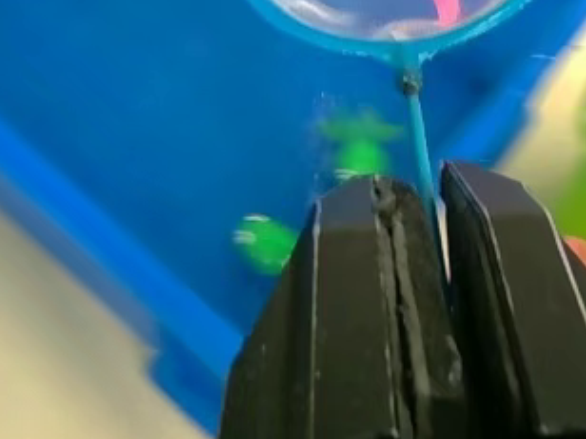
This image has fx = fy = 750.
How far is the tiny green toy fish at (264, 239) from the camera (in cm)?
26.5
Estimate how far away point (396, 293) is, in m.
0.07
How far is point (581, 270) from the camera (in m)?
0.07
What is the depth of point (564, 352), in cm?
6.1
